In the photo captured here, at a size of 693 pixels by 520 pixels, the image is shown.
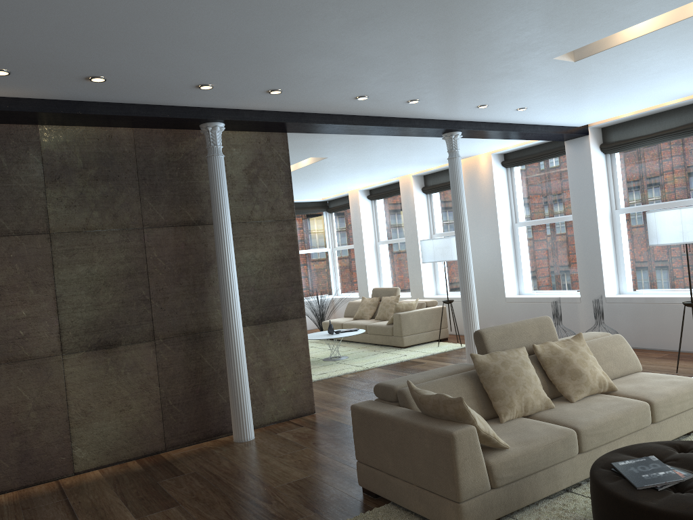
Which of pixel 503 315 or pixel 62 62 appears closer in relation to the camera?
pixel 62 62

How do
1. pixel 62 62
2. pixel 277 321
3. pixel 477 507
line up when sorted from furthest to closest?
pixel 277 321, pixel 62 62, pixel 477 507

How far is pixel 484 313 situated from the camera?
397 inches

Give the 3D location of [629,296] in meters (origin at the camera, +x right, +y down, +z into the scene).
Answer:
(3.73, 0.49, 7.90)

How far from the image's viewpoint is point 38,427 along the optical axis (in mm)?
4825

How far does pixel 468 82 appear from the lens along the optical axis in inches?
209

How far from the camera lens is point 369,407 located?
385 cm

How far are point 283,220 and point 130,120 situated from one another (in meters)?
1.76

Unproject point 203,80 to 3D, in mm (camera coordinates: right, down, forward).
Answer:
(-1077, -1352, 4516)

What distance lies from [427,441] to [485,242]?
700 centimetres

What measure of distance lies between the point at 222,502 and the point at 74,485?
1.45 m

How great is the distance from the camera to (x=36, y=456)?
480cm

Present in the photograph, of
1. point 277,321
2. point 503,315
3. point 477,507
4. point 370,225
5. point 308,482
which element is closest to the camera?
point 477,507

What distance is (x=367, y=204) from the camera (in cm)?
1305

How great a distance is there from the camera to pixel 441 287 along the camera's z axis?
11.5m

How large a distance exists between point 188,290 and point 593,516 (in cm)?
384

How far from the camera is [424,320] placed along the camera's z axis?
991 cm

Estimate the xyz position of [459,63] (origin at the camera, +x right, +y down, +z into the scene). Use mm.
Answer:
(894, -1554, 4760)

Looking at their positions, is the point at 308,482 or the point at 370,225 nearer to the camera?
the point at 308,482

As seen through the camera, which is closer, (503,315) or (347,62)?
(347,62)

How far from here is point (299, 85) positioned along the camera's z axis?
4904 mm

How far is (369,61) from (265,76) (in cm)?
80

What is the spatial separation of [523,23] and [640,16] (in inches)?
33.1
